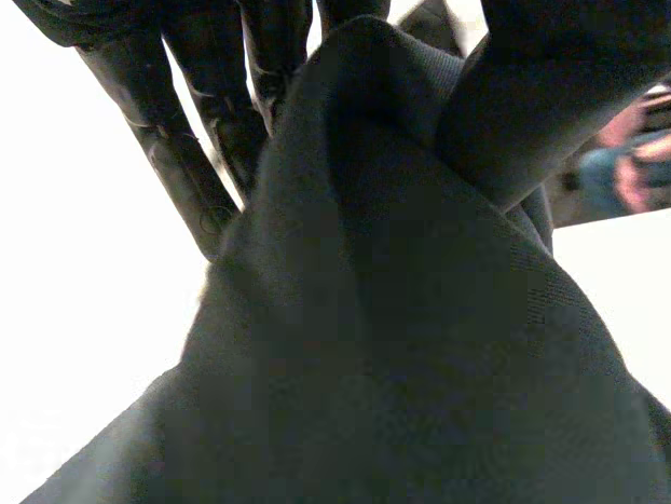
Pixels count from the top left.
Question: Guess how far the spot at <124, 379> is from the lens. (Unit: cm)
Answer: 55.6 cm

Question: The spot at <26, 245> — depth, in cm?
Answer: 66.0 cm

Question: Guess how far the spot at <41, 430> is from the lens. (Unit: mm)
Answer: 475 mm

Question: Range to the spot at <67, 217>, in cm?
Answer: 71.7 cm

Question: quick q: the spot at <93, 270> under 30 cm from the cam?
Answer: no

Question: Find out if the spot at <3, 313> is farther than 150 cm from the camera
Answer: no

